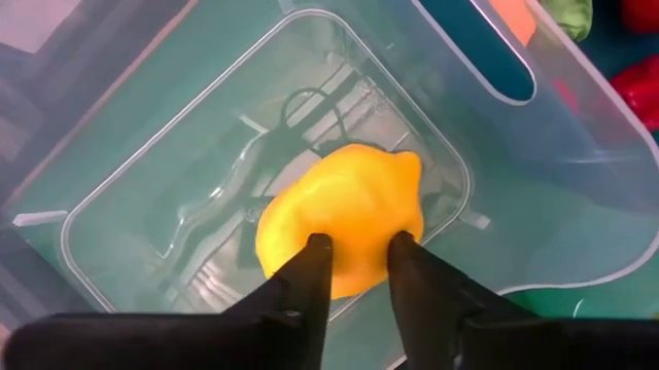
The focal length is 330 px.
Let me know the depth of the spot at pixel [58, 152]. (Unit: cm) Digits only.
16.5

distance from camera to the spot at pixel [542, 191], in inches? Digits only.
6.0

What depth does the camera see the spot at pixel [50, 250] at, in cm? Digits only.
17.3

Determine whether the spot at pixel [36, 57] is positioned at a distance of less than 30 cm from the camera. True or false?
True

